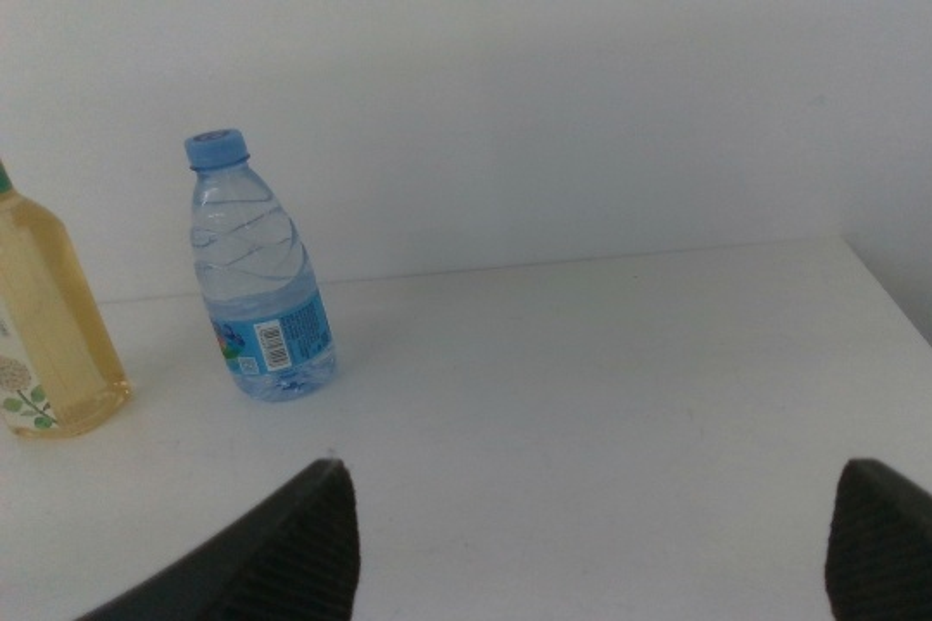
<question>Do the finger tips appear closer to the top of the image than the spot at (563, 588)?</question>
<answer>Yes</answer>
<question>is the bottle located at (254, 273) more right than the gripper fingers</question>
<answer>No</answer>
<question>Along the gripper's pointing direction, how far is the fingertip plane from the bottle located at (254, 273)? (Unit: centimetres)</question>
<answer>Approx. 33.8cm</answer>
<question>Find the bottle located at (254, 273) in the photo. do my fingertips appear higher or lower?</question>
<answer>Lower</answer>
